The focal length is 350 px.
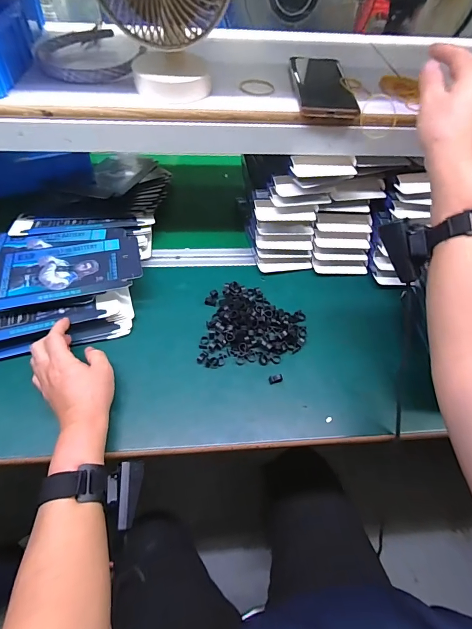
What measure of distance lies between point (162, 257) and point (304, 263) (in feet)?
0.790

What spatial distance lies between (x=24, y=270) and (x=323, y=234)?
17.91 inches

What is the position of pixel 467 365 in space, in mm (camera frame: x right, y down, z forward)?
(212, 47, 319)

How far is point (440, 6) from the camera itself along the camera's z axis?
1045 mm

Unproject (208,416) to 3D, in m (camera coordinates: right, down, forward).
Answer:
(-0.036, 0.130, 0.445)

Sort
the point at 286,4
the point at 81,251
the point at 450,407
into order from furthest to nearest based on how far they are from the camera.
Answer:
the point at 286,4, the point at 81,251, the point at 450,407

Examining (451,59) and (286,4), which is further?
(286,4)

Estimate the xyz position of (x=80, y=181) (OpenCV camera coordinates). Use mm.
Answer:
(-281, -240, 629)

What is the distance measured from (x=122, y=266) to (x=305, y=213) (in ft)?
0.947

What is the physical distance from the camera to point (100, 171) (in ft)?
2.240

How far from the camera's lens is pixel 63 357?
1.336ft

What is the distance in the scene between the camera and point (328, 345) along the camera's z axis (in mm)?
518

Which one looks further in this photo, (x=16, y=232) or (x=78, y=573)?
(x=16, y=232)

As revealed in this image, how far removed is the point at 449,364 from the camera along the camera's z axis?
333 mm

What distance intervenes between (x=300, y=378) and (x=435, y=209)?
26.3 cm

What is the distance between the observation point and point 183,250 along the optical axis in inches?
23.77

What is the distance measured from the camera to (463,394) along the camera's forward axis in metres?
0.318

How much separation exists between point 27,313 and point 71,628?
0.354 m

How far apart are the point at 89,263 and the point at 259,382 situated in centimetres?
29.7

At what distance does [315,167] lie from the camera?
0.487 m

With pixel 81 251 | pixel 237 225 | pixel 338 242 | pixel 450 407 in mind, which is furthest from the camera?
pixel 237 225

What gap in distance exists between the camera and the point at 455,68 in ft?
1.201
